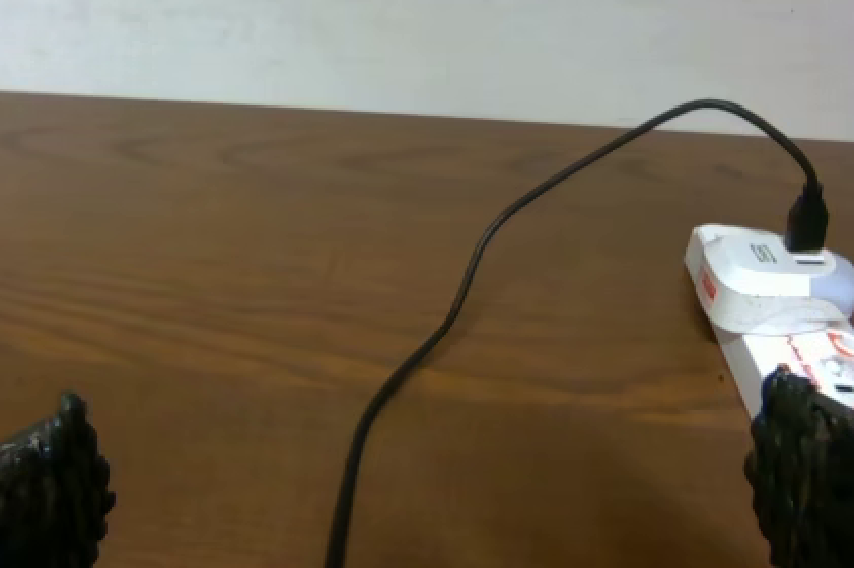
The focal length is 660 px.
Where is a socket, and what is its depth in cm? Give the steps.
Pixel: (804, 315)
Edge pixels: (733, 377), (851, 322)
Size in pixels = sqrt((851 - 733)**2 + (377 - 322)**2) = 130 px
True size ~ 6.6 cm
Depth = focal length * true size / size in pixels = 660 * 6.6 / 130 = 33.5 cm
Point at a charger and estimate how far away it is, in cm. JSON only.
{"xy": [459, 293], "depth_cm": 39.1}
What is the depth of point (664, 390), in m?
0.331
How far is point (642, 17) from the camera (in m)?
0.561
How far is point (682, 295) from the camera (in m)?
0.395
